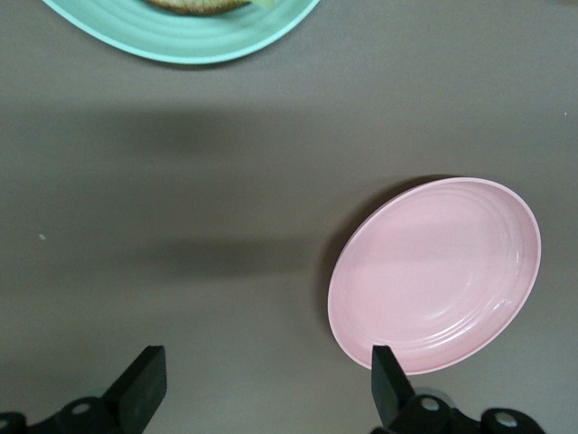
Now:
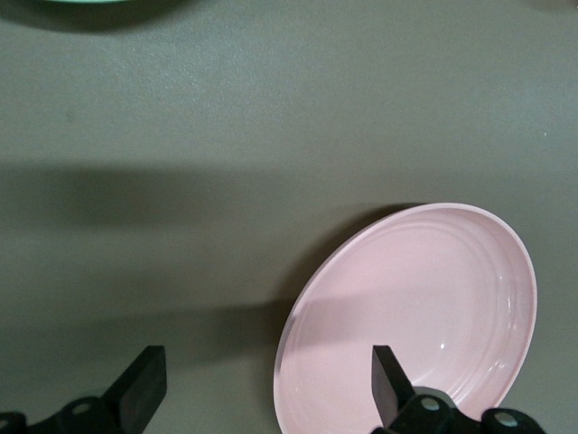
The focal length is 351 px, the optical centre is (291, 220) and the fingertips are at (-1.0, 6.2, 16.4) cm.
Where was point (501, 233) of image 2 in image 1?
[514, 204]
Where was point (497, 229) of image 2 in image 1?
[511, 200]
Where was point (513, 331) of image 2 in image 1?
[519, 276]
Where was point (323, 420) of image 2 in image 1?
[362, 329]
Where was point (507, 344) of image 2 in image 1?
[513, 286]
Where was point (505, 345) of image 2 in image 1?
[512, 287]
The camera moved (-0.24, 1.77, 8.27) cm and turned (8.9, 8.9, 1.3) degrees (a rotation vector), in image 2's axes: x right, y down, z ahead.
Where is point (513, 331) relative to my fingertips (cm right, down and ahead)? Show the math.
Same point in image 1: (519, 276)
Lens distortion: small
Corrected for the turn = (519, 276) rotated by (-8.9, -8.9, -1.3) degrees = (456, 322)
Disparity in x = 456 - 513 = -57 px
Pixels from centre = 456 - 291 = 165 px
Depth = (focal length × move right - pixels from centre × move ahead) / disparity = (351 × (-0.24) - 165 × 8.27) / (-57) = (-84.24 - 1364.55) / (-57) = -1448.79 / (-57) = 25.4 cm
Right of the camera ≈ 16.3 cm
Down from the camera ≈ 8.1 cm
From the fingertips = (right, down, depth) - fingertips = (16.3, 8.1, 25.4) - (-1.0, 6.2, 16.4) = (17.3, 1.9, 9.0) cm
Between the fingers? no
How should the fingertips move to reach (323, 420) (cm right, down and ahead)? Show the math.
Same point in image 1: (362, 329)
Lens distortion: small
Corrected for the turn = (362, 329) rotated by (-8.9, -8.9, -1.3) degrees = (312, 388)
Disparity in y = 388 - 420 = -32 px
Pixels from centre = 388 - 220 = 168 px
Depth = (focal length × move down - pixels from centre × move ahead) / disparity = (351 × 1.77 - 168 × 8.27) / (-32) = (621.27 - 1389.36) / (-32) = -768.09 / (-32) = 24.0 cm
Right of the camera = (x - centre x) × depth / focal length = (323 - 291) × 24.0 / 351 = 2.2 cm
Down from the camera = (y - centre y) × depth / focal length = (420 - 220) × 24.0 / 351 = 13.7 cm
From the fingertips = (right, down, depth) - fingertips = (2.2, 13.7, 24.0) - (-1.0, 6.2, 16.4) = (3.2, 7.5, 7.6) cm
Between the fingers? no
